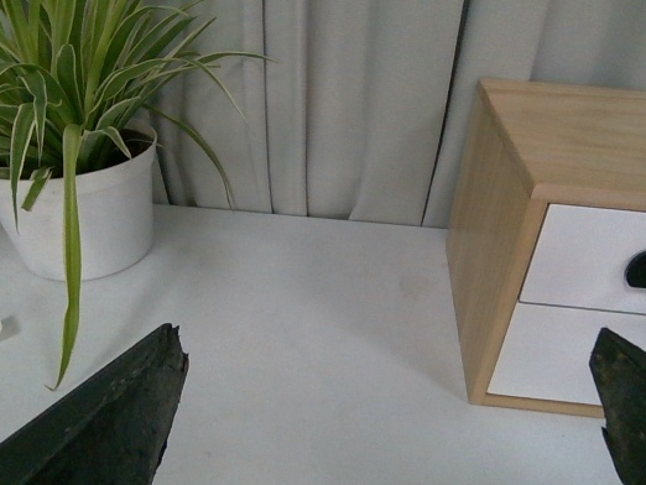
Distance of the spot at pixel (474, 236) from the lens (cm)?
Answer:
46.5 cm
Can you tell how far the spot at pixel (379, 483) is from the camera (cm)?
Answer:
36.0 cm
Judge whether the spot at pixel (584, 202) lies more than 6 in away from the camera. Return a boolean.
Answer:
true
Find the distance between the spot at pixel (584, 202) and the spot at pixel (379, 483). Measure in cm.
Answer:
24.3 cm
